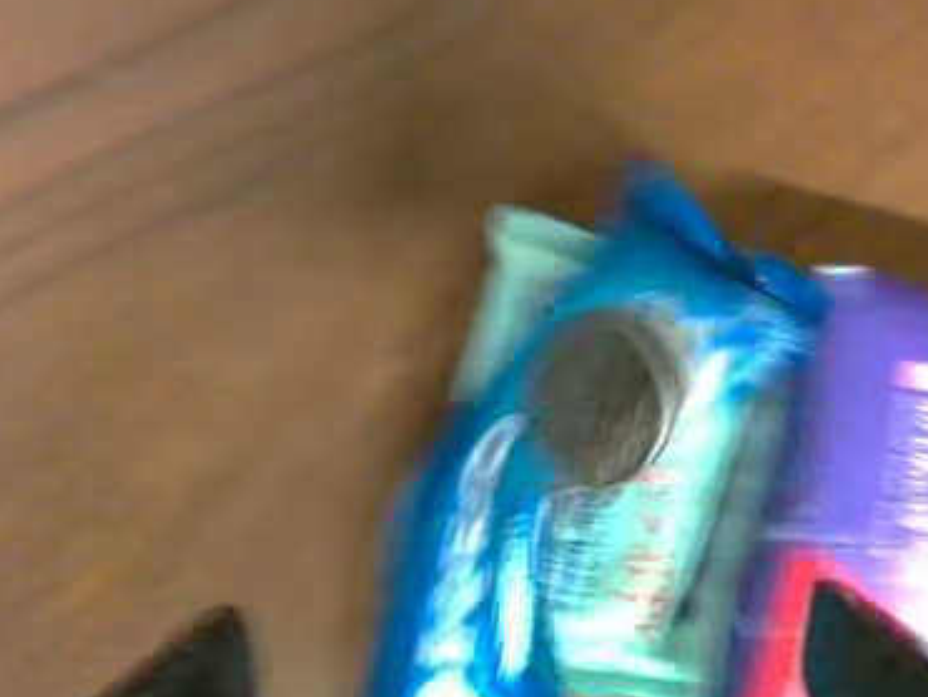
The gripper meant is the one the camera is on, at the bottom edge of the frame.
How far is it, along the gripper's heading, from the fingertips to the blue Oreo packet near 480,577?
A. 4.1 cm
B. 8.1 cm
B
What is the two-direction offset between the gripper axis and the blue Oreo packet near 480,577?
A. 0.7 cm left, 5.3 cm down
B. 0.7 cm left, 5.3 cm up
A
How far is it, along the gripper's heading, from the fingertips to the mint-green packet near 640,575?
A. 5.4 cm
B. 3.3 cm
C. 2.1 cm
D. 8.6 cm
D
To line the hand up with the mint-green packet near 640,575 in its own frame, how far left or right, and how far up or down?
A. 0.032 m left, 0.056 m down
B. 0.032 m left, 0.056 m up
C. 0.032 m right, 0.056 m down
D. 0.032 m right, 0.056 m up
C
